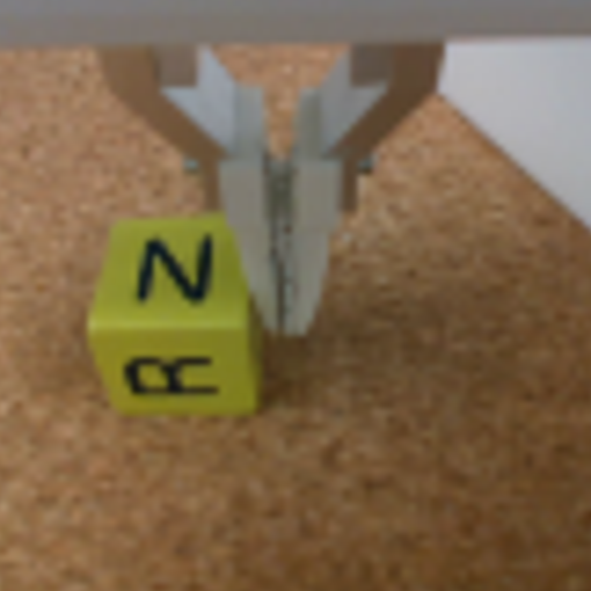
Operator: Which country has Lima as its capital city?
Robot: Lima is the capital city of Peru.
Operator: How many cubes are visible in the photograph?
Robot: There is one cube visible in the photograph.
Operator: Find the distance between the yellow block near x=171, y=310 and the camera. No need to be exact.
Robot: 19 centimeters
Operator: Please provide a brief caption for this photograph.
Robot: Robotic gripper beside a lettered block
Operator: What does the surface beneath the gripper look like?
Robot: The surface is brown and speckled, resembling cork.
